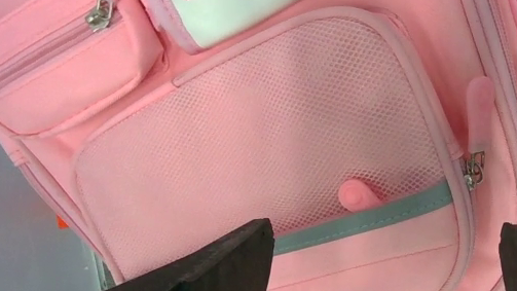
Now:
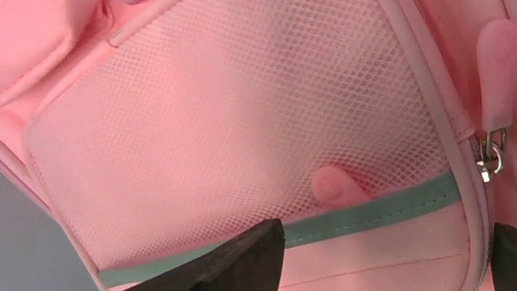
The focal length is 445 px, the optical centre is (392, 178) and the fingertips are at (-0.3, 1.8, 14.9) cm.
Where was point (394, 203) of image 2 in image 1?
[404, 206]
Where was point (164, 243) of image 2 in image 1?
[192, 249]
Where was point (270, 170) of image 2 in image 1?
[303, 184]
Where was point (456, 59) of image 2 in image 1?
[449, 103]
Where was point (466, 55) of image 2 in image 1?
[455, 101]
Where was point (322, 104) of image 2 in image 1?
[353, 132]
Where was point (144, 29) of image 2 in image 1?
[205, 73]
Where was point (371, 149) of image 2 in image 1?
[386, 166]
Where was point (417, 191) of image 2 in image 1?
[419, 197]
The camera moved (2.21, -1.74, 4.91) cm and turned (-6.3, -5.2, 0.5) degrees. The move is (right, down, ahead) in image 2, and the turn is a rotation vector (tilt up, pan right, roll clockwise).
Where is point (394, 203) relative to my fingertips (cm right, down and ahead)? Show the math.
In image 1: (404, 206)
Lens distortion: small
Corrected for the turn = (404, 206) rotated by (6.3, 5.2, -0.5) degrees = (445, 157)
Parallax in x = 445 - 394 = 51 px
Pixels from centre = 445 - 392 = 53 px
Depth = (focal length * move right - pixels from centre * move ahead) / parallax = (445 * 2.21 - 53 * 4.91) / 51 = (983.45 - 260.23) / 51 = 723.22 / 51 = 14.2 cm
Right of the camera = (x - centre x) * depth / focal length = (394 - 392) * 14.2 / 445 = 0.1 cm
Down from the camera = (y - centre y) * depth / focal length = (203 - 178) * 14.2 / 445 = 0.8 cm
From the fingertips = (right, down, depth) - fingertips = (0.1, 0.8, 14.2) - (-0.3, 1.8, 14.9) = (0.4, -1.0, -0.7) cm
Would the fingertips close on that exact spot? maybe
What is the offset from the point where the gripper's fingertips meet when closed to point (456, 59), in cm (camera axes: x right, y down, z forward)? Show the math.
In image 1: (449, 103)
Lens distortion: small
Corrected for the turn = (449, 103) rotated by (6.3, 5.2, -0.5) degrees = (492, 49)
Parallax in x = 492 - 456 = 36 px
Pixels from centre = 492 - 392 = 100 px
Depth = (focal length * move right - pixels from centre * move ahead) / parallax = (445 * 2.21 - 100 * 4.91) / 36 = (983.45 - 491) / 36 = 492.45 / 36 = 13.7 cm
Right of the camera = (x - centre x) * depth / focal length = (456 - 392) * 13.7 / 445 = 2.0 cm
Down from the camera = (y - centre y) * depth / focal length = (59 - 178) * 13.7 / 445 = -3.7 cm
From the fingertips = (right, down, depth) - fingertips = (2.0, -3.7, 13.7) - (-0.3, 1.8, 14.9) = (2.3, -5.5, -1.2) cm
Would the fingertips close on that exact spot? no
